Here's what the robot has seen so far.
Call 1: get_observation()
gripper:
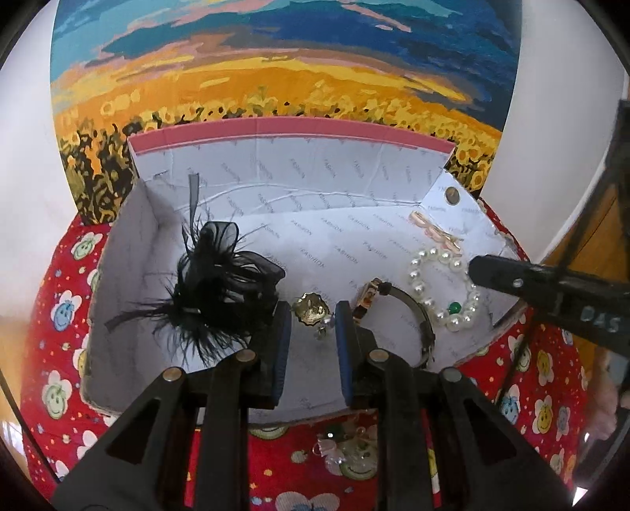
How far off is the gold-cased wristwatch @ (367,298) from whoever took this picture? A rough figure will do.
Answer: 5 in
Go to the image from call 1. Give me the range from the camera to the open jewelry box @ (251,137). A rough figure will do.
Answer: 6 in
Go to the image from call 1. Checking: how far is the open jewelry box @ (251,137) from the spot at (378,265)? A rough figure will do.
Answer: 5 in
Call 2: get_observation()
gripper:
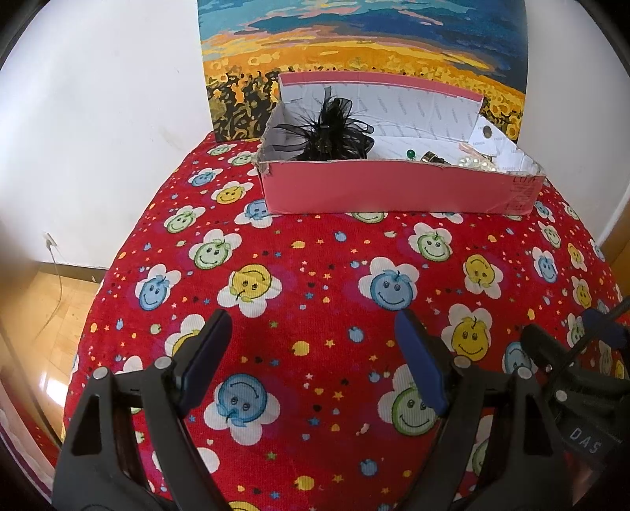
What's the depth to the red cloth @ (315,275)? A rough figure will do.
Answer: 6 in
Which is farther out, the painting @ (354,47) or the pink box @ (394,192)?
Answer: The painting
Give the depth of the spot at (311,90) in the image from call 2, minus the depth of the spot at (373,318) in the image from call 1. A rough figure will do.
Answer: 4 in
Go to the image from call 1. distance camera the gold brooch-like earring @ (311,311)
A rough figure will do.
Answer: 5 in
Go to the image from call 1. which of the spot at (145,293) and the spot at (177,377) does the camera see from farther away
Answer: The spot at (145,293)
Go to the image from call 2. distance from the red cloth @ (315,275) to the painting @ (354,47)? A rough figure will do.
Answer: 11 in
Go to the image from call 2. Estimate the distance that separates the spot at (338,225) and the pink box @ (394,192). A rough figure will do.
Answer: 2 in
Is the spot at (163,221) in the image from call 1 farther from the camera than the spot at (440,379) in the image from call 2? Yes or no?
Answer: Yes
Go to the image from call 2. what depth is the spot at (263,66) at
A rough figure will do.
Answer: 10 in
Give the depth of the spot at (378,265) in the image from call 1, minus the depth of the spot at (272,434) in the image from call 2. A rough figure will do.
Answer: 4 in
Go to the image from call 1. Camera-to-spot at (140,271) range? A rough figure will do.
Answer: 6 in
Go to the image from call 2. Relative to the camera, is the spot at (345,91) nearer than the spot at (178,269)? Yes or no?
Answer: No
